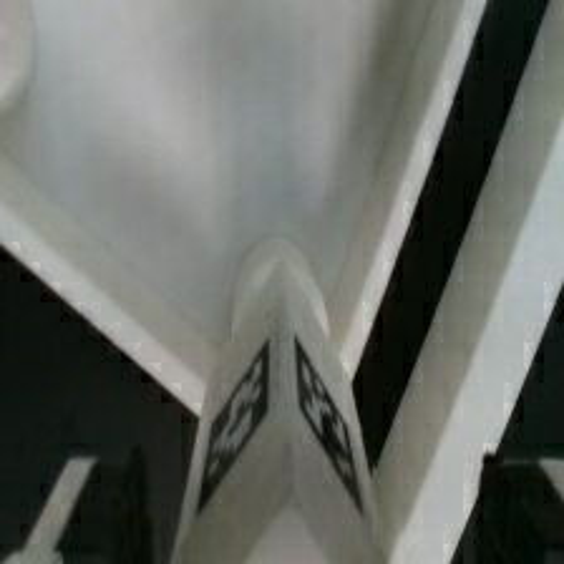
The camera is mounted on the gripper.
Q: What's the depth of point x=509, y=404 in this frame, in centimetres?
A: Roughly 14.3 centimetres.
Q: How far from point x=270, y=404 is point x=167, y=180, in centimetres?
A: About 9.1 centimetres.
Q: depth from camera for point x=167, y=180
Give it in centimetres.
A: I'd say 14.9 centimetres.
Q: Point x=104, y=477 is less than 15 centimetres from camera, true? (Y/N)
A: Y
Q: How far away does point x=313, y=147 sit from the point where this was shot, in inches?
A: I'd estimate 6.0 inches.
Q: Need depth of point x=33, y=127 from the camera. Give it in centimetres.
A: The camera is 14.2 centimetres from point x=33, y=127.
